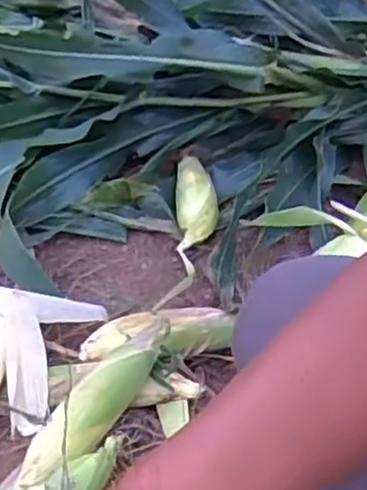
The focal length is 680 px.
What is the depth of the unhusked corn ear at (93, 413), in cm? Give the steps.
Edge pixels: (164, 319), (29, 486)
Real span ≈ 27.6 cm
Span in pixels = sqrt((164 - 29)^2 + (486 - 319)^2) = 215 px
Distance from the camera = focal length * real span / span in pixels = 680 * 27.6 / 215 = 87.3 cm
